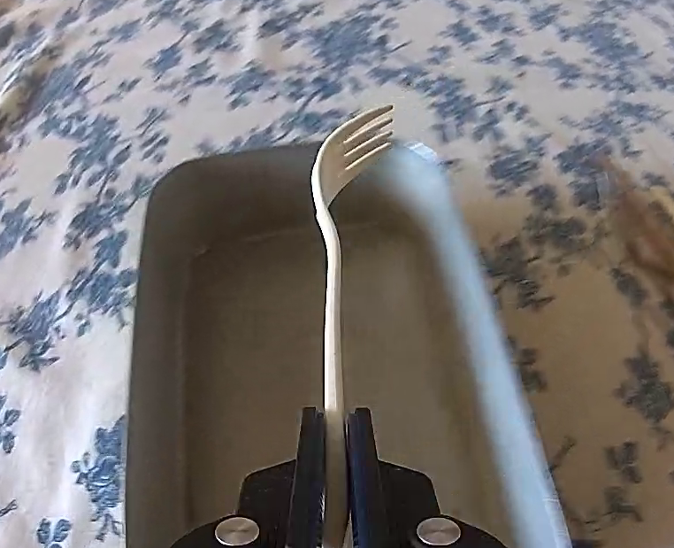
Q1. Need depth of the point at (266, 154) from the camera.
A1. ~0.231 m.

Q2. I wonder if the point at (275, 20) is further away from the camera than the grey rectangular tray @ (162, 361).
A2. Yes.

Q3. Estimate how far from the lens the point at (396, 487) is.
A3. ~0.096 m.

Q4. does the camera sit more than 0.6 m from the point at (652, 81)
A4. No.

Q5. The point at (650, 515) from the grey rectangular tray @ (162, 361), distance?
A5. ~0.205 m.

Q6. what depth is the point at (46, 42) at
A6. ~0.426 m.

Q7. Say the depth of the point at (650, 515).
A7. ~0.178 m.

